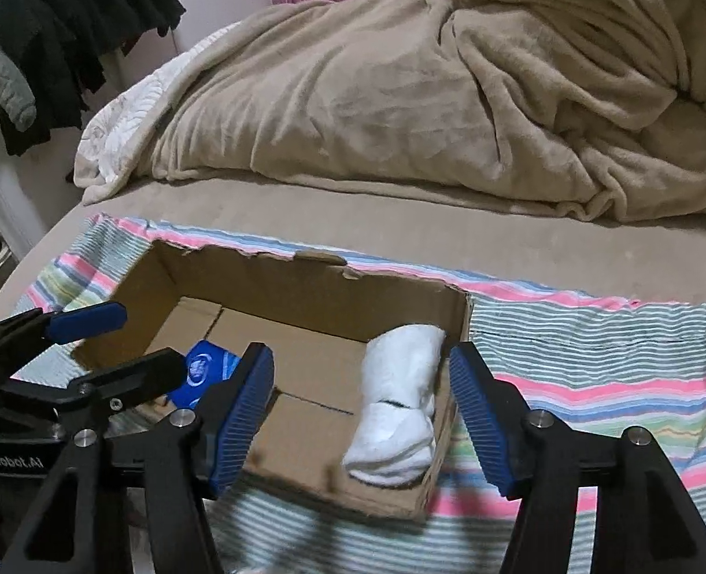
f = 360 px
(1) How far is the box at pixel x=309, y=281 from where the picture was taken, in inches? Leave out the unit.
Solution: 8.9
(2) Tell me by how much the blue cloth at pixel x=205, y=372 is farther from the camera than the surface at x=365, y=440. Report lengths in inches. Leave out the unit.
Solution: 2.2
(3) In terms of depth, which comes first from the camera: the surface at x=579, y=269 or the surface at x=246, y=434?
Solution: surface at x=246, y=434
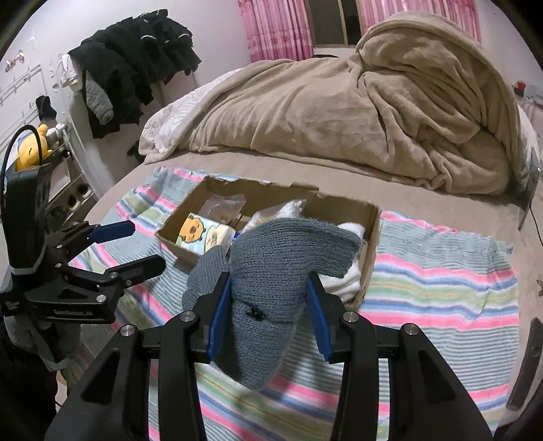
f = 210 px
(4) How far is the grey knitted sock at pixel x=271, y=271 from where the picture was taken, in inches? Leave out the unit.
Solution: 4.0
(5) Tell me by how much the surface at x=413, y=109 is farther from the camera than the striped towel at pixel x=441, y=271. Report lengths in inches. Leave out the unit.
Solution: 3.5
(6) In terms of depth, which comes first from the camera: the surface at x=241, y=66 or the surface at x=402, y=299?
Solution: surface at x=402, y=299
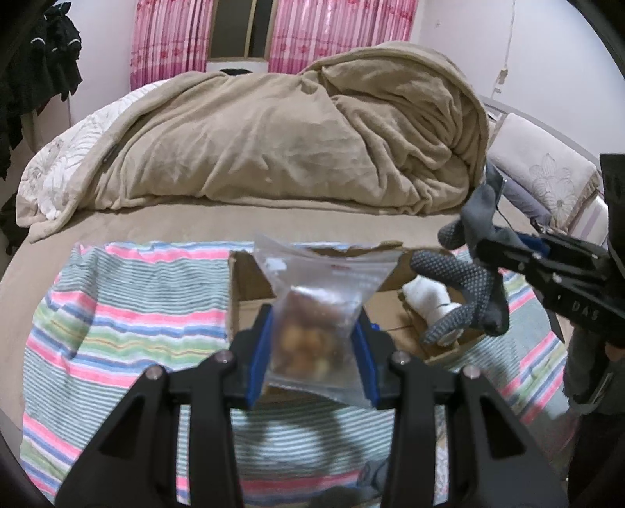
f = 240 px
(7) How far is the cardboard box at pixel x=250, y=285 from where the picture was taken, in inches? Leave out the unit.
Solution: 8.9
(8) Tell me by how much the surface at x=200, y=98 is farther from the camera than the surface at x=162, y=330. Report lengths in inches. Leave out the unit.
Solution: 8.9
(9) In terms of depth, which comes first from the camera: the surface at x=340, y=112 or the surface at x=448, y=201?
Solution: surface at x=340, y=112
